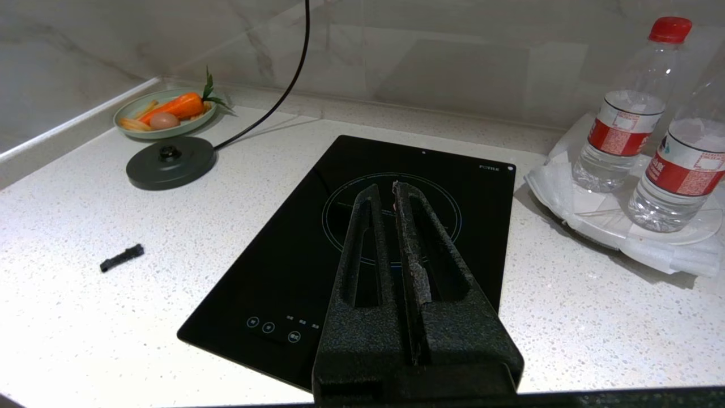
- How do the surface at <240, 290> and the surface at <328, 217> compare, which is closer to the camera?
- the surface at <240, 290>
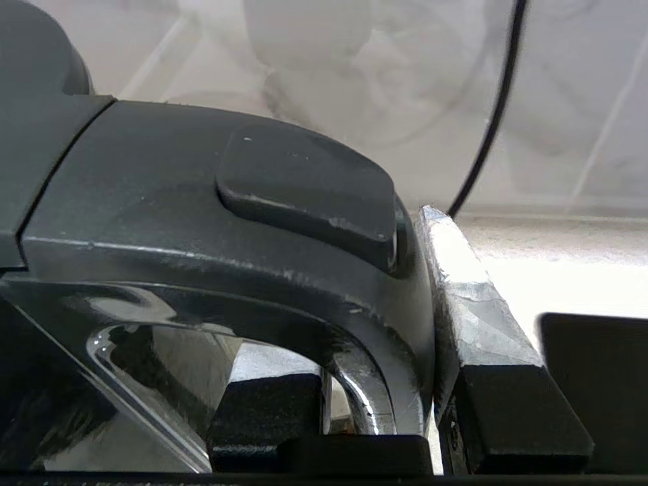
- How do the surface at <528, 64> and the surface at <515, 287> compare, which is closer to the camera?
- the surface at <528, 64>
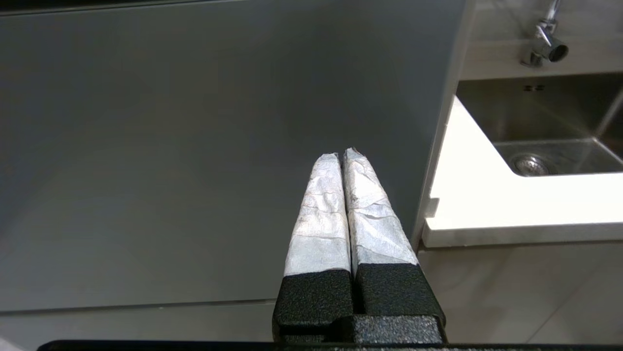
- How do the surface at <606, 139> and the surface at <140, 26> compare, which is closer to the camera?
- the surface at <140, 26>
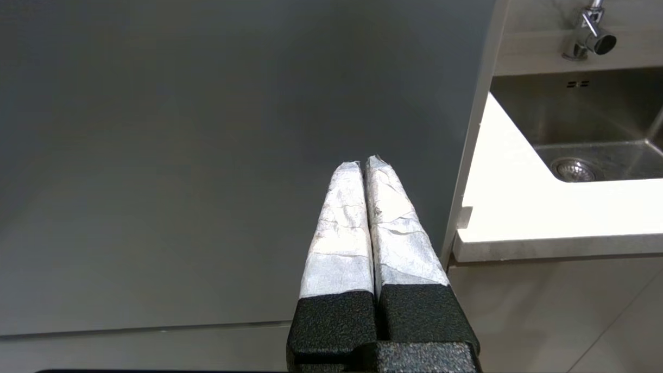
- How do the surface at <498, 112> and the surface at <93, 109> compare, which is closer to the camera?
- the surface at <93, 109>
